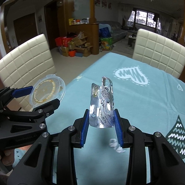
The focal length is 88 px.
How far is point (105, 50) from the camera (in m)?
2.43
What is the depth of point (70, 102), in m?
0.28
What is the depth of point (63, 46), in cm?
207.1
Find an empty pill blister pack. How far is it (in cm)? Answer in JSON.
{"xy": [102, 102], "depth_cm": 11.4}
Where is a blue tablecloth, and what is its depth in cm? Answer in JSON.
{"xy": [151, 99], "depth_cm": 28.7}
